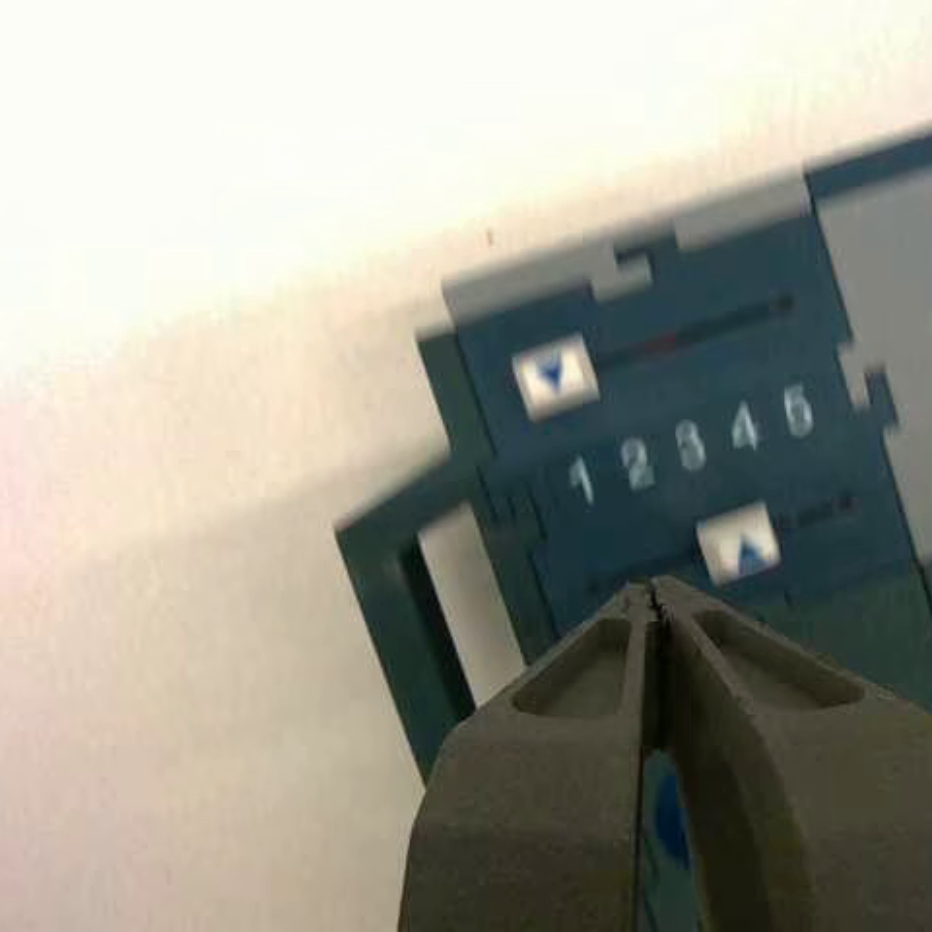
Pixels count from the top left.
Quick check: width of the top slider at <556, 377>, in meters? about 0.02 m
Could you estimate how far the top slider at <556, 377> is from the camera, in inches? about 9 in
